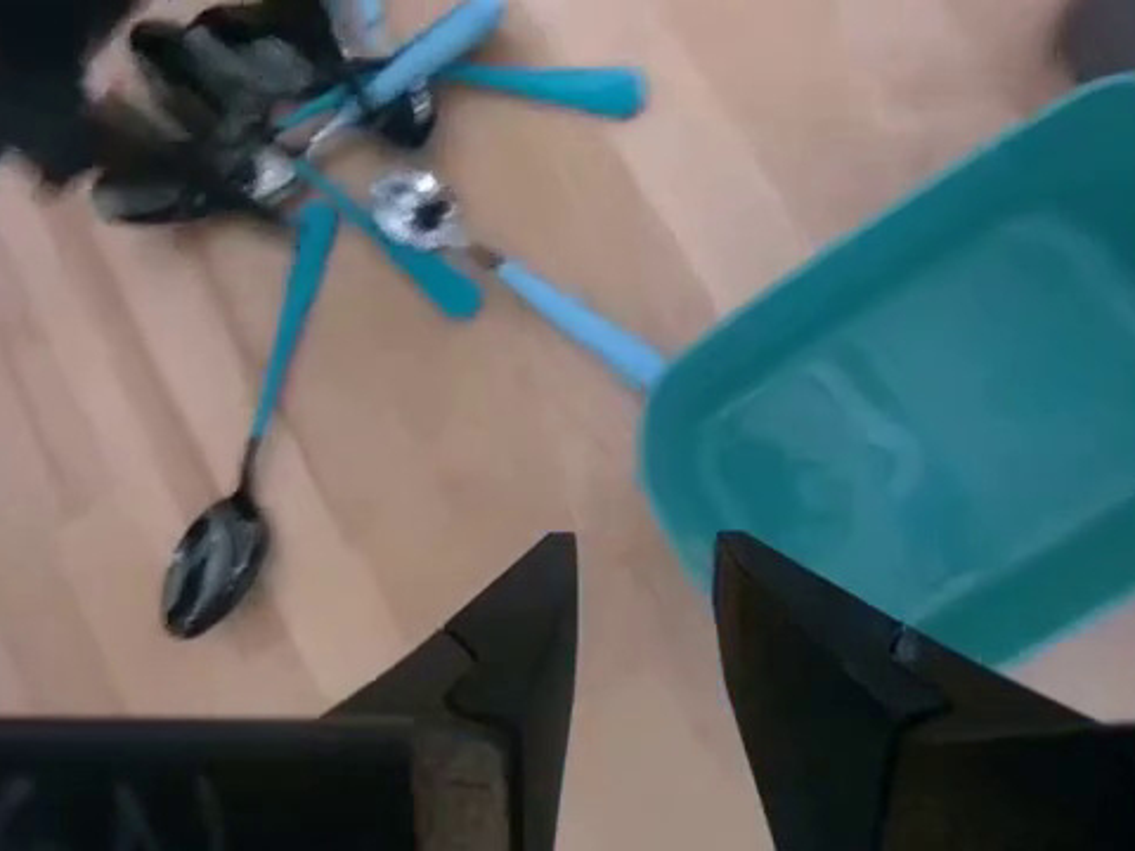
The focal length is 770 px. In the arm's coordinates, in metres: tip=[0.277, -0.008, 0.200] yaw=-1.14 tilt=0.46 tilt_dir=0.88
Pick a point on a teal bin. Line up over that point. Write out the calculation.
Teal bin: pixel (999, 412)
Spot straight below the gripper: (697, 507)
Offset right in the picture ≈ 0.113 m
Offset up in the picture ≈ 0.035 m
Picture right, in the arm's axes = (cos(yaw), sin(yaw)) = (cos(-1.14), sin(-1.14)) = (0.418, -0.909)
Picture up, in the arm's axes = (-sin(yaw), cos(yaw)) = (0.909, 0.418)
Move = offset right · picture right + offset up · picture up = 0.113 · (0.418, -0.909) + 0.035 · (0.909, 0.418) = (0.079, -0.088) m
Goal = tip + move = (0.277, -0.008) + (0.079, -0.088) = (0.356, -0.096) m
Distance to move = √(0.079² + (-0.088)²) = 0.118 m
Already lined up (within 0.02 m)? 0.118 ≥ 0.02, so no
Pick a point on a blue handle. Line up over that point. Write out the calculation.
Blue handle: pixel (604, 93)
Spot straight below the gripper: (697, 507)
Offset right in the picture ≈ -0.041 m
Offset up in the picture ≈ 0.175 m
Picture right, in the arm's axes = (cos(yaw), sin(yaw)) = (cos(-1.14), sin(-1.14)) = (0.418, -0.909)
Picture up, in the arm's axes = (-sin(yaw), cos(yaw)) = (0.909, 0.418)
Move = offset right · picture right + offset up · picture up = -0.041 · (0.418, -0.909) + 0.175 · (0.909, 0.418) = (0.142, 0.110) m
Goal = tip + move = (0.277, -0.008) + (0.142, 0.110) = (0.419, 0.102) m
Distance to move = √(0.142² + 0.110²) = 0.180 m
Already lined up (within 0.02 m)? 0.180 ≥ 0.02, so no
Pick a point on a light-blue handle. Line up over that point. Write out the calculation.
Light-blue handle: pixel (315, 221)
Spot straight below the gripper: (697, 507)
Offset right in the picture ≈ -0.174 m
Offset up in the picture ≈ 0.127 m
Picture right, in the arm's axes = (cos(yaw), sin(yaw)) = (cos(-1.14), sin(-1.14)) = (0.418, -0.909)
Picture up, in the arm's axes = (-sin(yaw), cos(yaw)) = (0.909, 0.418)
Move = offset right · picture right + offset up · picture up = -0.174 · (0.418, -0.909) + 0.127 · (0.909, 0.418) = (0.043, 0.211) m
Goal = tip + move = (0.277, -0.008) + (0.043, 0.211) = (0.320, 0.203) m
Distance to move = √(0.043² + 0.211²) = 0.215 m
Already lined up (within 0.02 m)? 0.215 ≥ 0.02, so no
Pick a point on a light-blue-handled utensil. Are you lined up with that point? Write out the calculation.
Light-blue-handled utensil: pixel (414, 211)
Spot straight below the gripper: (697, 507)
Offset right in the picture ≈ -0.125 m
Offset up in the picture ≈ 0.128 m
Picture right, in the arm's axes = (cos(yaw), sin(yaw)) = (cos(-1.14), sin(-1.14)) = (0.418, -0.909)
Picture up, in the arm's axes = (-sin(yaw), cos(yaw)) = (0.909, 0.418)
Move = offset right · picture right + offset up · picture up = -0.125 · (0.418, -0.909) + 0.128 · (0.909, 0.418) = (0.064, 0.167) m
Goal = tip + move = (0.277, -0.008) + (0.064, 0.167) = (0.341, 0.159) m
Distance to move = √(0.064² + 0.167²) = 0.179 m
Lined up (within 0.02 m)? 0.179 ≥ 0.02, so no
